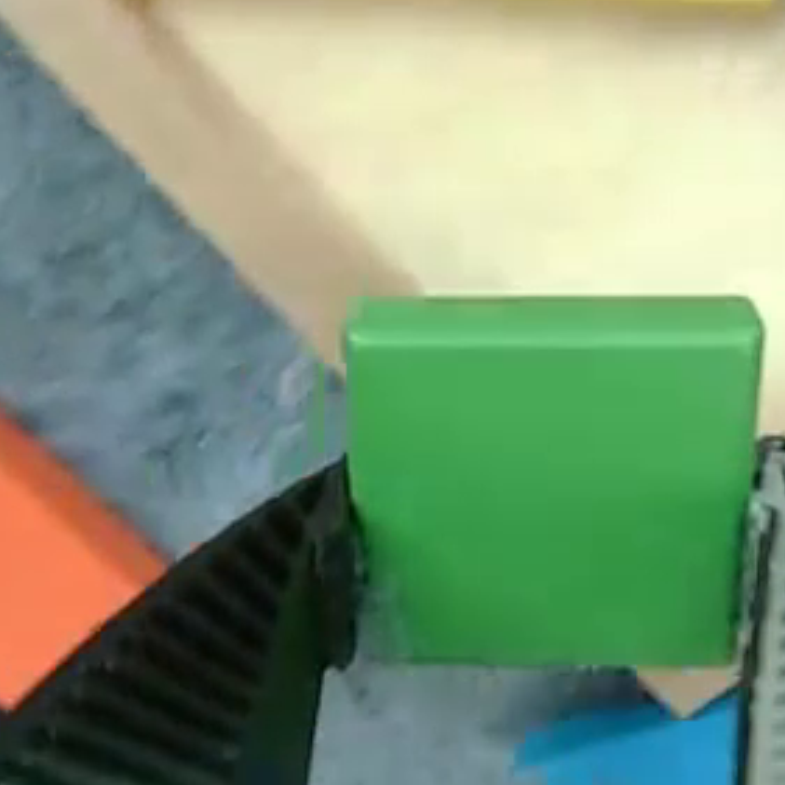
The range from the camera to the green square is 4.5 inches.
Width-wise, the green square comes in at 1.4 inches.
